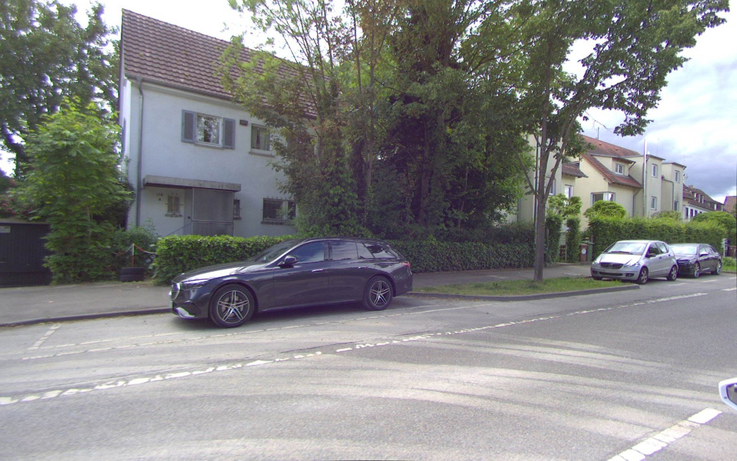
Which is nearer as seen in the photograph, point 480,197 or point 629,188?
point 480,197

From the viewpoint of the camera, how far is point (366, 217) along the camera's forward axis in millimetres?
13470

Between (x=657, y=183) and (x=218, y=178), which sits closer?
(x=218, y=178)

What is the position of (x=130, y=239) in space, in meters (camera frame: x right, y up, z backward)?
(-7.37, -0.18, -11.58)

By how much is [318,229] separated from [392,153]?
5799 millimetres

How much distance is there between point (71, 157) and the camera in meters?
10.6

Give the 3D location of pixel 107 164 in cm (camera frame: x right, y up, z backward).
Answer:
(-862, 216, -1233)

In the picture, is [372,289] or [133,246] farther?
[133,246]

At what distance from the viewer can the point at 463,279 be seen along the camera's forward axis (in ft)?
40.6

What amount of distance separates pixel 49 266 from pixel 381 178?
39.0ft

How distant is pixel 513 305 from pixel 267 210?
1363cm

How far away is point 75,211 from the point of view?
35.7 ft

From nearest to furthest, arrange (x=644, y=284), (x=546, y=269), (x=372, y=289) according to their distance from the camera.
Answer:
(x=372, y=289), (x=644, y=284), (x=546, y=269)

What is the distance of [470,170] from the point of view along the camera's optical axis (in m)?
18.1

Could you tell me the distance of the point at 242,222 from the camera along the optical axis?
16023mm

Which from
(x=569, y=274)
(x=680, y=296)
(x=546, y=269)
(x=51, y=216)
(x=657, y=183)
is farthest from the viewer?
(x=657, y=183)

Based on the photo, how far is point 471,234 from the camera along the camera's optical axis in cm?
1554

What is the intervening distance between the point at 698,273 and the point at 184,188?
22.4m

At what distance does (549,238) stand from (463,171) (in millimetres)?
5957

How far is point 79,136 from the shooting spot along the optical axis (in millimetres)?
10234

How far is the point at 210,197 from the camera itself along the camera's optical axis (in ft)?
49.1

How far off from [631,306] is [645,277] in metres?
8.02

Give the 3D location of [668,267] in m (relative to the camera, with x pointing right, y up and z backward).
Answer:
(12.00, -1.34, -15.29)
